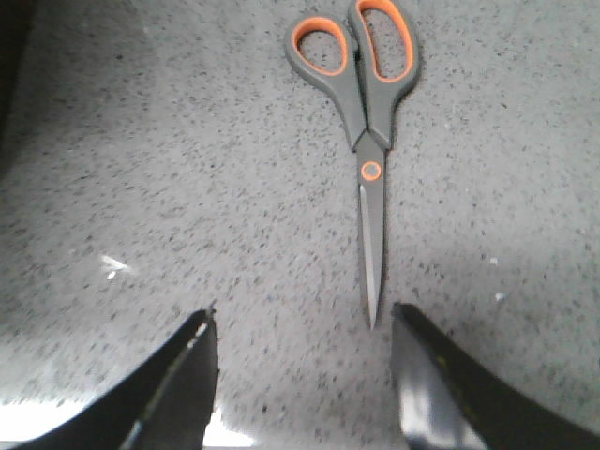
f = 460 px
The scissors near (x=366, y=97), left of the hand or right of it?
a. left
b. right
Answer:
b. right
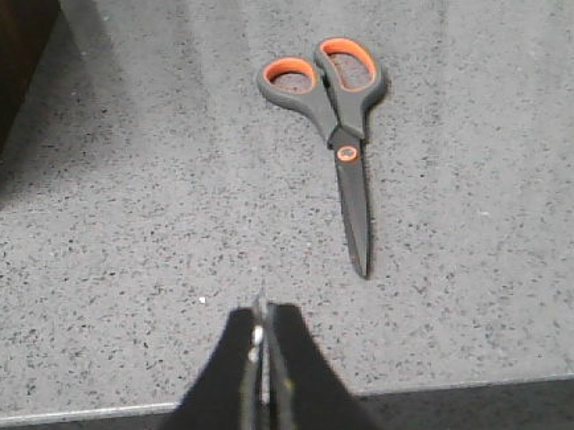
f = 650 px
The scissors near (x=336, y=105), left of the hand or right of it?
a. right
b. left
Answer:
a. right
